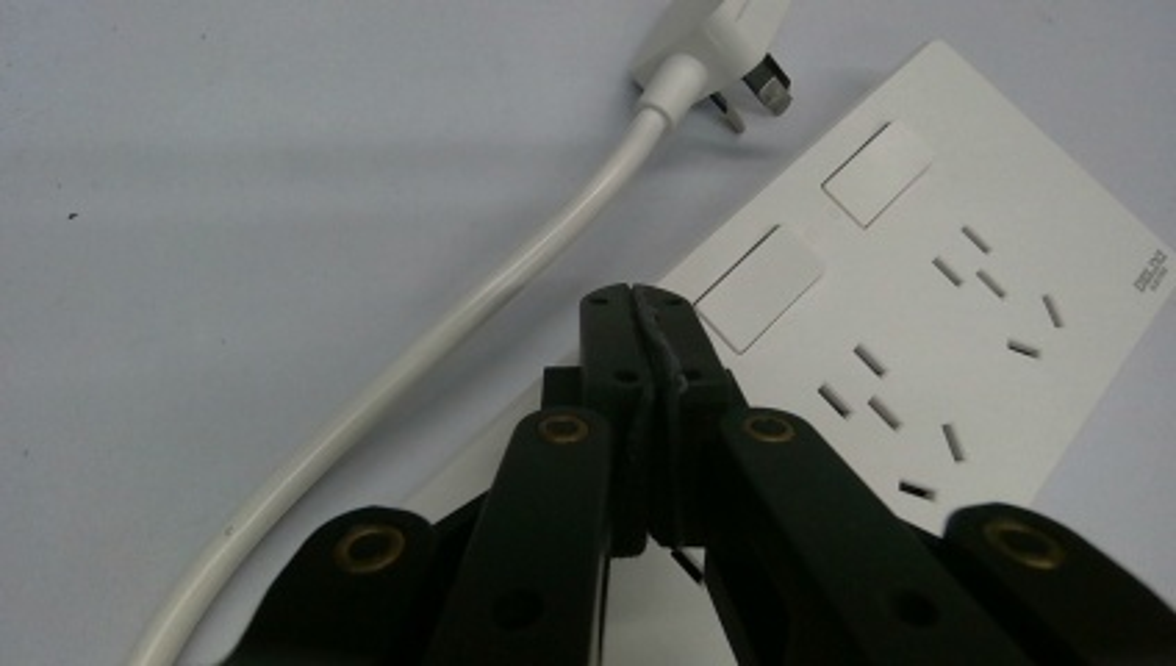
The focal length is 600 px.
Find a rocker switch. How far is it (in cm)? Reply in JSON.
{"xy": [761, 287], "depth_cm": 12.5}
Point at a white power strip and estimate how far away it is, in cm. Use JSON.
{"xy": [941, 292], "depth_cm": 13.3}
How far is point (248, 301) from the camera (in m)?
0.13
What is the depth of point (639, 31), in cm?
17.2
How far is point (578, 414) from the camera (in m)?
0.07
